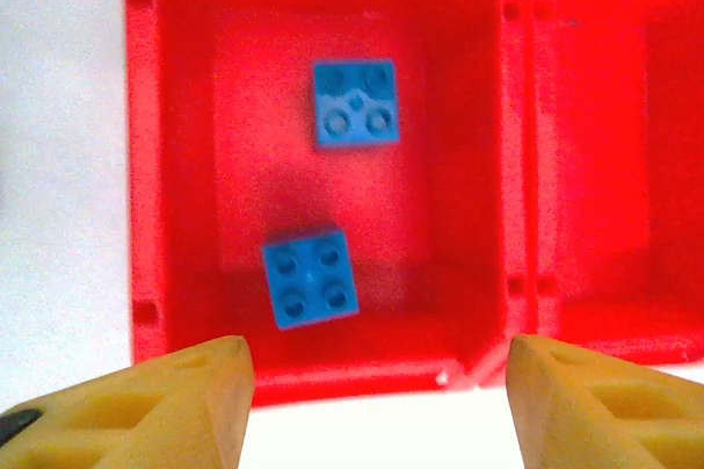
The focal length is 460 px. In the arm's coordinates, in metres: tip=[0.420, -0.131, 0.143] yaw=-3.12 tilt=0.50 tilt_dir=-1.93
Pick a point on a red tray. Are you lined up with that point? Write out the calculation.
Red tray: at (552, 196)
Where the gripper would land: (336, 285)
Offset right in the picture ≈ 0.066 m
Offset up in the picture ≈ 0.033 m
Picture right, in the arm's axes = (cos(yaw), sin(yaw)) = (cos(-3.12), sin(-3.12)) = (-1.000, -0.022)
Picture up, in the arm's axes = (-sin(yaw), cos(yaw)) = (0.022, -1.000)
Move = offset right × picture right + offset up × picture up = 0.066 × (-1.000, -0.022) + 0.033 × (0.022, -1.000) = (-0.065, -0.034) m
Target = tip + move = (0.420, -0.131) + (-0.065, -0.034) = (0.355, -0.165) m
Distance to move = √((-0.065)² + (-0.034)²) = 0.073 m
Lined up (within 0.02 m)? 0.073 ≥ 0.02, so no
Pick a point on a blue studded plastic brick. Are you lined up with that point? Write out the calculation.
Blue studded plastic brick: at (307, 268)
Where the gripper would land: (336, 285)
Offset right in the picture ≈ -0.011 m
Offset up in the picture ≈ 0.006 m
Picture right, in the arm's axes = (cos(yaw), sin(yaw)) = (cos(-3.12), sin(-3.12)) = (-1.000, -0.022)
Picture up, in the arm's axes = (-sin(yaw), cos(yaw)) = (0.022, -1.000)
Move = offset right × picture right + offset up × picture up = -0.011 × (-1.000, -0.022) + 0.006 × (0.022, -1.000) = (0.011, -0.006) m
Target = tip + move = (0.420, -0.131) + (0.011, -0.006) = (0.431, -0.137) m
Distance to move = √(0.011² + (-0.006)²) = 0.013 m
Lined up (within 0.02 m)? 0.013 < 0.02, so yes
